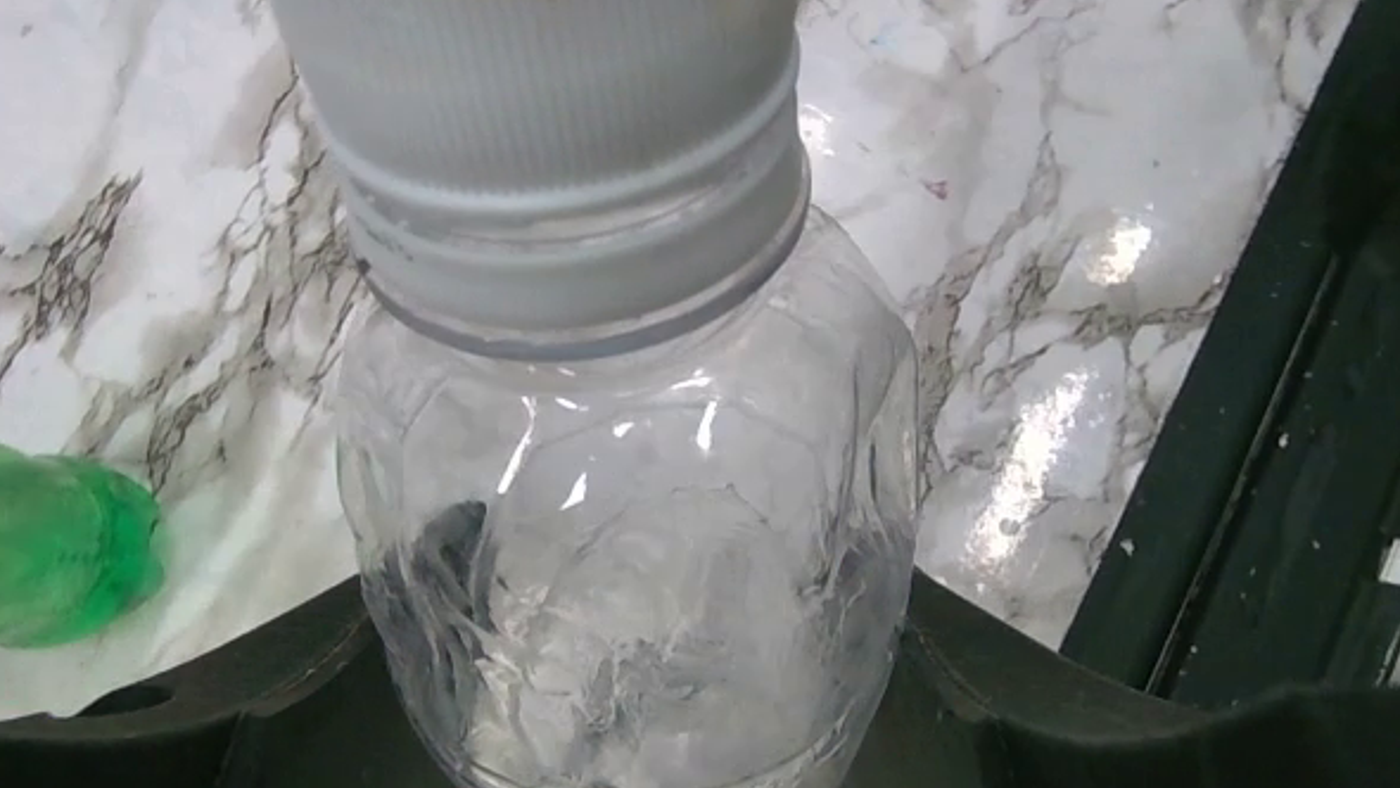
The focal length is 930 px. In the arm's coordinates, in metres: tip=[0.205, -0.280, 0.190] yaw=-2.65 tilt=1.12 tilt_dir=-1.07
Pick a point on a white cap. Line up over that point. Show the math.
White cap: at (537, 17)
Where the gripper would land: (654, 524)
Error right in the image ≈ -0.001 m
Error up in the image ≈ 0.021 m
Image right, in the arm's axes = (cos(yaw), sin(yaw)) = (cos(-2.65), sin(-2.65)) = (-0.882, -0.472)
Image up, in the arm's axes = (-sin(yaw), cos(yaw)) = (0.472, -0.882)
Move = error right * image right + error up * image up = -0.001 * (-0.882, -0.472) + 0.021 * (0.472, -0.882) = (0.011, -0.018) m
Target = tip + move = (0.205, -0.280) + (0.011, -0.018) = (0.216, -0.298) m
Length of the move = sqrt(0.011^2 + (-0.018)^2) = 0.021 m
Lined up before moving (within 0.02 m)? 0.021 >= 0.02, so no
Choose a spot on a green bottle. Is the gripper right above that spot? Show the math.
Green bottle: at (41, 539)
Where the gripper would land: (654, 524)
Error right in the image ≈ -0.176 m
Error up in the image ≈ 0.009 m
Image right, in the arm's axes = (cos(yaw), sin(yaw)) = (cos(-2.65), sin(-2.65)) = (-0.882, -0.472)
Image up, in the arm's axes = (-sin(yaw), cos(yaw)) = (0.472, -0.882)
Move = error right * image right + error up * image up = -0.176 * (-0.882, -0.472) + 0.009 * (0.472, -0.882) = (0.159, 0.075) m
Target = tip + move = (0.205, -0.280) + (0.159, 0.075) = (0.364, -0.205) m
Length of the move = sqrt(0.159^2 + 0.075^2) = 0.176 m
Lined up (within 0.02 m)? 0.176 >= 0.02, so no
